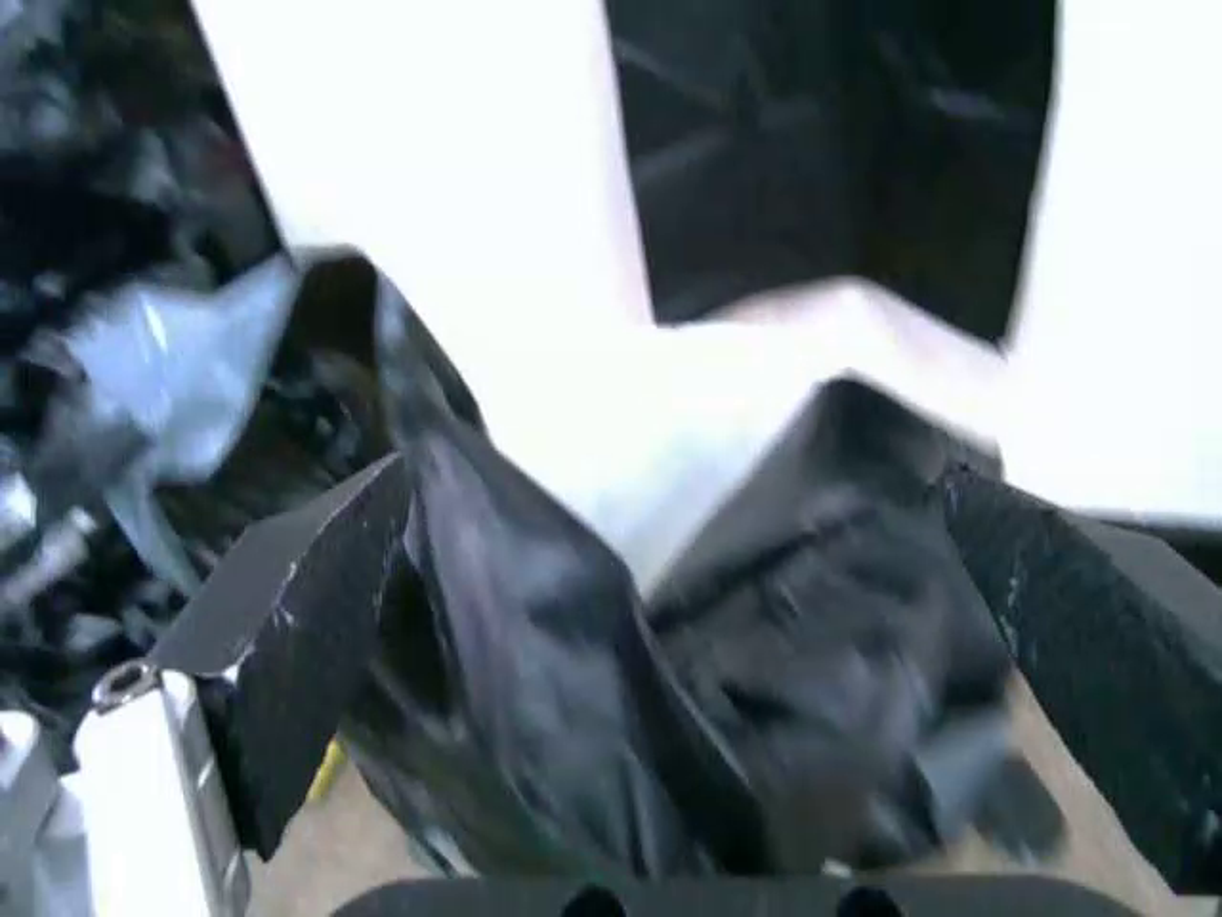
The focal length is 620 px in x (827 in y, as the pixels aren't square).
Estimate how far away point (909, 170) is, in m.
0.43
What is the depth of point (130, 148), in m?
0.67
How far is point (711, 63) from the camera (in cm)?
44.0
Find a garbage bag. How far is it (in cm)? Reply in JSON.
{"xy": [825, 138], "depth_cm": 45.8}
